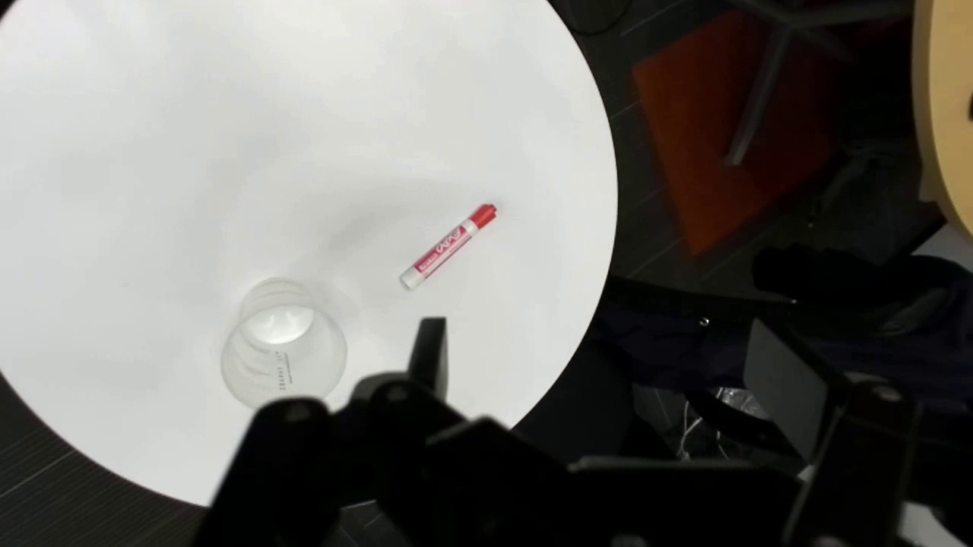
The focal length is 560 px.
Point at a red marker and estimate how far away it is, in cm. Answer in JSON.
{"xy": [427, 264], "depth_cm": 54.6}
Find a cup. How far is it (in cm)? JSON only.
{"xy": [285, 350], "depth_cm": 51.6}
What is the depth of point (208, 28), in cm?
43.9
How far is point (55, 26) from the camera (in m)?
0.403
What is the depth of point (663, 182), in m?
1.564
